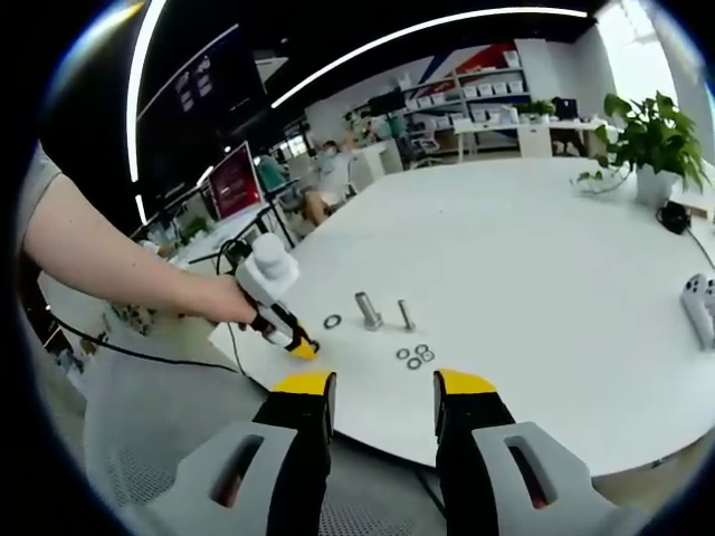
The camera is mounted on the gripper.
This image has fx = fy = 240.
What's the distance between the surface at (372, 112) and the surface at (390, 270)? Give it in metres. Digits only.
4.12
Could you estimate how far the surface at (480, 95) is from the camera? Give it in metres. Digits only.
3.64
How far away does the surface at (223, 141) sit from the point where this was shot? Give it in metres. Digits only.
3.62
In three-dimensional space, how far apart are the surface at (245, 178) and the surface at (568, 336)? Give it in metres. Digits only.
0.95
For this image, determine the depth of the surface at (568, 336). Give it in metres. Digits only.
0.22
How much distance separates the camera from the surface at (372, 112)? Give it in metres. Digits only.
3.55
